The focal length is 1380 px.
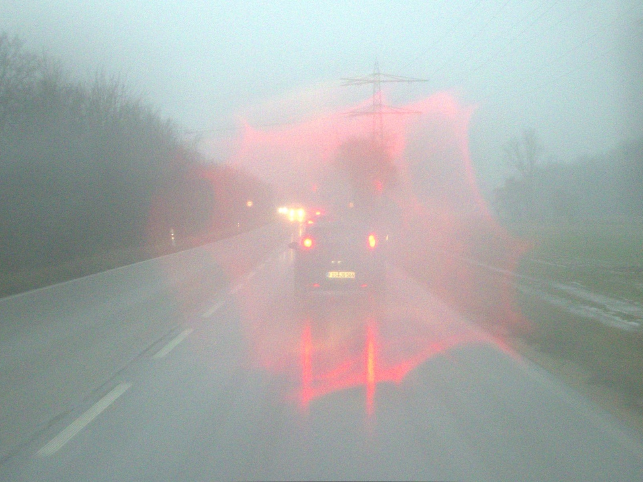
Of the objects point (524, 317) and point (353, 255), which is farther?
point (353, 255)

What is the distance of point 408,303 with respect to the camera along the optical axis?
23.8m

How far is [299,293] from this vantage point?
2357 centimetres

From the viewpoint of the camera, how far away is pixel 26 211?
42.9 meters

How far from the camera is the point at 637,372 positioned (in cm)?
1331

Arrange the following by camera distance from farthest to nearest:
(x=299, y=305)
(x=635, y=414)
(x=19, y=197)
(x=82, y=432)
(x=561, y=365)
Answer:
(x=19, y=197) → (x=299, y=305) → (x=561, y=365) → (x=635, y=414) → (x=82, y=432)

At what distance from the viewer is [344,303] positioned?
23.7 metres

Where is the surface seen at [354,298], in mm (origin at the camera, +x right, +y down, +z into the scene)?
(570, 980, 23622)

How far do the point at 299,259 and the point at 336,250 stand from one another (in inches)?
26.4

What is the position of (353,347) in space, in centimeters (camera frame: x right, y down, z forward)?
(54, 181, 2366)

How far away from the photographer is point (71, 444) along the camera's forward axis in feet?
30.3

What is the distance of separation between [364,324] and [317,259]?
53.9 inches

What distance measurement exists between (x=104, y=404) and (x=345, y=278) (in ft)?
42.7

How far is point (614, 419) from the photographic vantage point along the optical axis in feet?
35.5

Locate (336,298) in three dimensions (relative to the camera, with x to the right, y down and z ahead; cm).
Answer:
(25, 98, 2368)

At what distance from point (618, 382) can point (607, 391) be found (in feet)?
4.40

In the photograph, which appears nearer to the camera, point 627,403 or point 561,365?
point 627,403

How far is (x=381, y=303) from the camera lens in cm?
2373

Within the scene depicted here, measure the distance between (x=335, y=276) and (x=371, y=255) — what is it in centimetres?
71

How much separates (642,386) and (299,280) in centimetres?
1129

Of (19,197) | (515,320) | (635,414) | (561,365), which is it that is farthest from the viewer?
(19,197)

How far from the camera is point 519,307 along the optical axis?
21405 millimetres

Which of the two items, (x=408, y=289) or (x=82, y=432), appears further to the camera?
(x=408, y=289)
